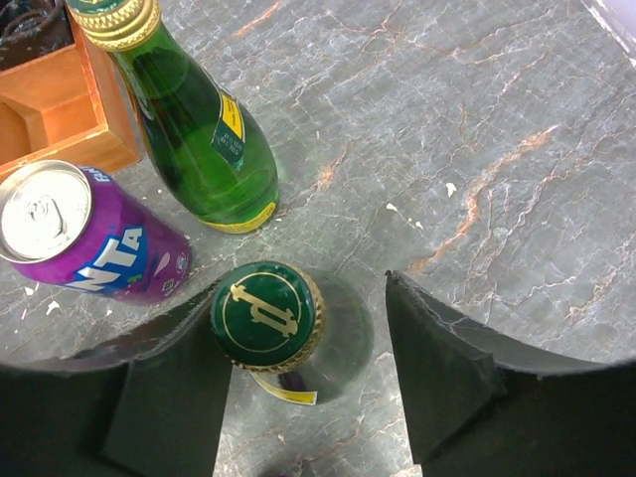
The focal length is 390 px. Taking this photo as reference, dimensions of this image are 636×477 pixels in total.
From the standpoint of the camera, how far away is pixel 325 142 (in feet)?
1.03

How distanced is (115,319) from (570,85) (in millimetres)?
400

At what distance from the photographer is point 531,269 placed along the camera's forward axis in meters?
0.27

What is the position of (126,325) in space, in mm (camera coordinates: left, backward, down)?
(140, -283, 63)

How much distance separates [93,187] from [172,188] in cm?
4.1

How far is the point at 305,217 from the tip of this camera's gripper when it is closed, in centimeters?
15.1

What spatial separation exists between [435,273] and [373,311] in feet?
0.61

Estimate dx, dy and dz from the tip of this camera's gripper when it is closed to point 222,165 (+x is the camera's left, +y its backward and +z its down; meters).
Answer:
(0.048, -0.052, -0.055)

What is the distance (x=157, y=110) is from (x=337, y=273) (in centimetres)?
16.3

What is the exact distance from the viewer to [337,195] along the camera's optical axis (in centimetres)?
30.0

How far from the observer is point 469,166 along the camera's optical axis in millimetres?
298

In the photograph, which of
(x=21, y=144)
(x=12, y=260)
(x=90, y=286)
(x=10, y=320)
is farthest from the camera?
(x=21, y=144)

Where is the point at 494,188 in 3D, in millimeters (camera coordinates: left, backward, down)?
(-133, -291, -39)

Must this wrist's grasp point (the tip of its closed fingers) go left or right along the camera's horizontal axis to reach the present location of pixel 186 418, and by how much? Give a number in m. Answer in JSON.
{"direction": "left", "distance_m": 0.016}

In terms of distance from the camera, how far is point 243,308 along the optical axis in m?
0.10

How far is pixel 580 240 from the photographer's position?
27.4 cm

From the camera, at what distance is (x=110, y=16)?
12.7cm

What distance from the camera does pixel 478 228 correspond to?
28.3 centimetres

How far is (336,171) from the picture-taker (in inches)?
12.04

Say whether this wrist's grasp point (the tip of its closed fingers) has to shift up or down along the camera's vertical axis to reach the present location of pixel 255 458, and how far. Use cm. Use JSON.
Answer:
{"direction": "down", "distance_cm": 12.4}

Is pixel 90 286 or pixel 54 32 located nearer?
pixel 90 286

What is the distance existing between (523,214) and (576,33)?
17.6 centimetres

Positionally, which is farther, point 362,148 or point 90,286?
point 362,148

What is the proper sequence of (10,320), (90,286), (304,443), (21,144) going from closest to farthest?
(90,286)
(304,443)
(10,320)
(21,144)

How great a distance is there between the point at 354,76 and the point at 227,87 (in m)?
0.11

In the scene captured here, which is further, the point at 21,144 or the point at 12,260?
the point at 21,144

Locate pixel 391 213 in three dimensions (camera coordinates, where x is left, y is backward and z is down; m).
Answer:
(-0.055, -0.292, -0.020)
